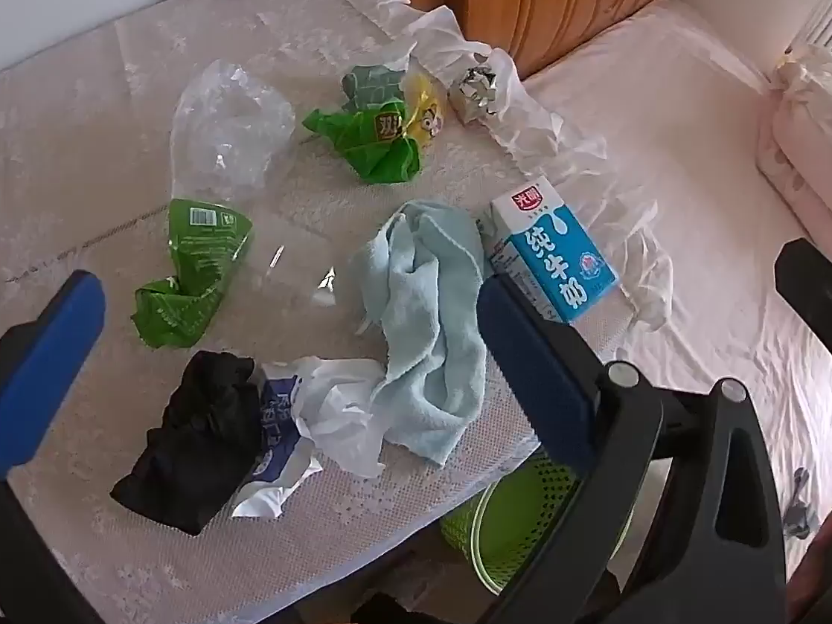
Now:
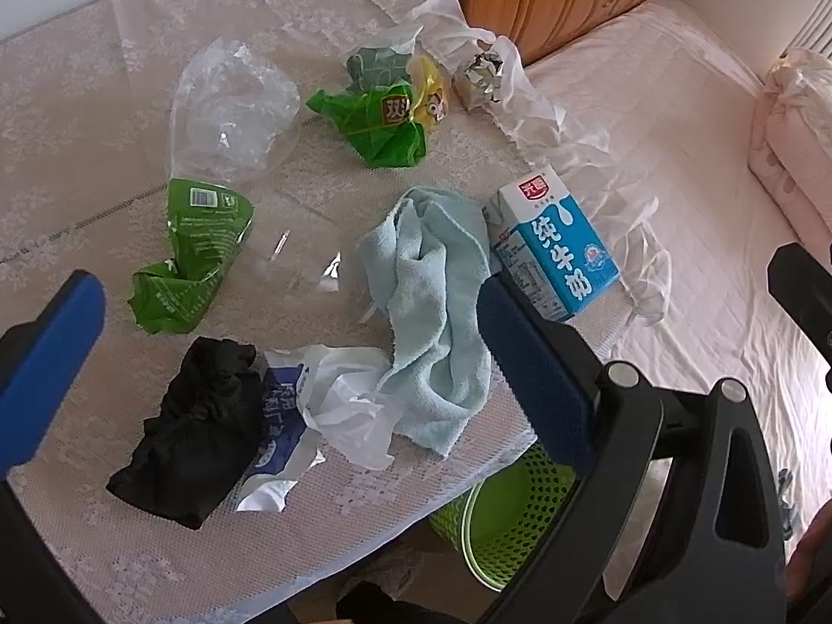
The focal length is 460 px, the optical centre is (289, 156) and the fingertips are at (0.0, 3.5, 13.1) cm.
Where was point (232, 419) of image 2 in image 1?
[230, 430]
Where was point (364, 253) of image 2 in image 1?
[356, 267]
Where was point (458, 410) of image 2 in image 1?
[452, 419]
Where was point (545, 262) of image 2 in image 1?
[538, 271]
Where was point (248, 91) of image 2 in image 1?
[245, 113]
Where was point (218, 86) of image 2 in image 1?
[216, 108]
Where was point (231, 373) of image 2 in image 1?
[228, 385]
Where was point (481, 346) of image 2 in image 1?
[476, 355]
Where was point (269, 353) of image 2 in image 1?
[267, 366]
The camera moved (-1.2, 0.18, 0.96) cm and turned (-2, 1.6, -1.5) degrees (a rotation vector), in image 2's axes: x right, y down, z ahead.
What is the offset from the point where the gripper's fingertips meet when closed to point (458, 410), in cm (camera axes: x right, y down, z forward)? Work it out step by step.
Match in image 1: (452, 419)
Lens distortion: large, but it has little effect on this depth
With the camera's turn undone = (452, 419) rotated by (2, -1.6, 1.5) degrees = (428, 400)
Disparity in x = 428 - 458 = -30 px
Pixels from centre = 428 - 289 = 139 px
Depth = (focal length * move right - pixels from centre * move ahead) / disparity = (460 * (-1.2) - 139 * 0.96) / (-30) = (-552 - 133.44) / (-30) = -685.44 / (-30) = 22.8 cm
Right of the camera: about 10.0 cm
Down from the camera: about 15.0 cm
Offset = (right, down, depth) - fingertips = (10.0, 15.0, 22.8) - (0.0, 3.5, 13.1) = (10.0, 11.5, 9.7) cm
Between the fingers? no
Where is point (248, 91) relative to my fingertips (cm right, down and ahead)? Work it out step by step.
Match in image 1: (245, 113)
Lens distortion: too large to triangulate
Depth: about 33.9 cm
Right of the camera = (x - centre x) * depth / focal length = (248 - 289) * 33.9 / 460 = -3.0 cm
Down from the camera = (y - centre y) * depth / focal length = (91 - 156) * 33.9 / 460 = -4.8 cm
Offset = (right, down, depth) - fingertips = (-3.0, -4.8, 33.9) - (0.0, 3.5, 13.1) = (-3.0, -8.3, 20.8) cm
Between the fingers? no
